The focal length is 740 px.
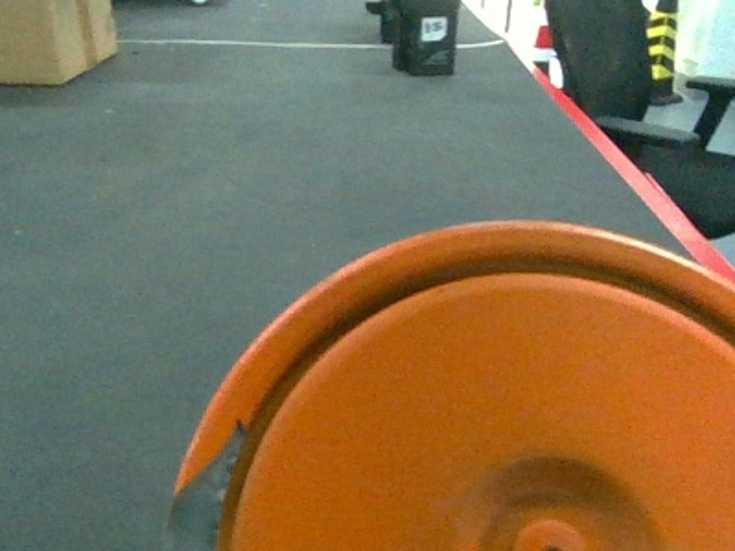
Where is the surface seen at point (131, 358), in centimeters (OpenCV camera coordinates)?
(-16.3, 5.8, 50.8)

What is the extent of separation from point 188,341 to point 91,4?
946mm

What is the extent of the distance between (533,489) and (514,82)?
1.235 meters

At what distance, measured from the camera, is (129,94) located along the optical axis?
3.714ft

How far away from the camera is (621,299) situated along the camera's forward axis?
0.221 ft

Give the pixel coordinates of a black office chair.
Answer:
(599, 26)

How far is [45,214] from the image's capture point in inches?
28.64

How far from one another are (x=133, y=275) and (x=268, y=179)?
0.838 feet

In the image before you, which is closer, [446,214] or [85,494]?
[85,494]

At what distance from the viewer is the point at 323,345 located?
7.1 centimetres

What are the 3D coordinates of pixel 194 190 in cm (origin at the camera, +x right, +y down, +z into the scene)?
(-18.5, -9.0, 79.8)

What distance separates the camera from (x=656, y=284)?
0.221ft

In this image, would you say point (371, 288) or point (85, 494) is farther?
point (85, 494)

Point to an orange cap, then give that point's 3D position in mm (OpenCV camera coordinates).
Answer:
(553, 505), at (19, 24, 75)

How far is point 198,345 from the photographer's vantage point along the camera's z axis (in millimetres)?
525

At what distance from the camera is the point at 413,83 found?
1.217m

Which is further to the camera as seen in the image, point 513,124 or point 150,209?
point 513,124

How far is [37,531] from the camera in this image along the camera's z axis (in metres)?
0.369
